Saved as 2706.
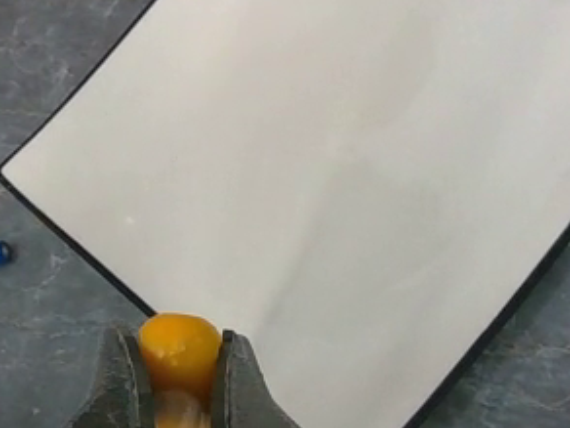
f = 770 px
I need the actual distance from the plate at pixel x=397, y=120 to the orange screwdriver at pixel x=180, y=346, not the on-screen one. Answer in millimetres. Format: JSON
{"value_mm": 208}
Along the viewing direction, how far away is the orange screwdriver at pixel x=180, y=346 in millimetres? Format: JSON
{"value_mm": 130}
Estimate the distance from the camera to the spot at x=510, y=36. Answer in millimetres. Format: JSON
{"value_mm": 321}
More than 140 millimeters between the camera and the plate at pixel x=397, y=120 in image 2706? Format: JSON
{"value": true}
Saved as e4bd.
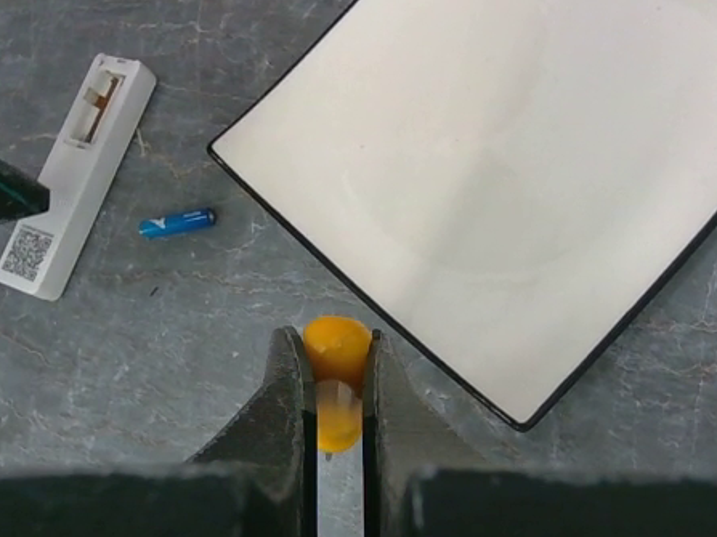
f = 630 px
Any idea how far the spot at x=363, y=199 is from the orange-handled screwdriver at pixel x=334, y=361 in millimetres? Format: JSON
{"value_mm": 186}
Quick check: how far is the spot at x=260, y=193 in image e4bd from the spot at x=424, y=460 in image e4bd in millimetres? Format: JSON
{"value_mm": 251}
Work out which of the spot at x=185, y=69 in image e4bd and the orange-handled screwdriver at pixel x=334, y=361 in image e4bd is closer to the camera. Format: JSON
{"value": "orange-handled screwdriver at pixel x=334, y=361 in image e4bd"}
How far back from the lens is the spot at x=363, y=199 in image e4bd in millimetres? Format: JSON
{"value_mm": 311}
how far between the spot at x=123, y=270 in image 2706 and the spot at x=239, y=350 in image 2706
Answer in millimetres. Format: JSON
{"value_mm": 186}
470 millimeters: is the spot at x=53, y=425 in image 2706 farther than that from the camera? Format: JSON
{"value": false}
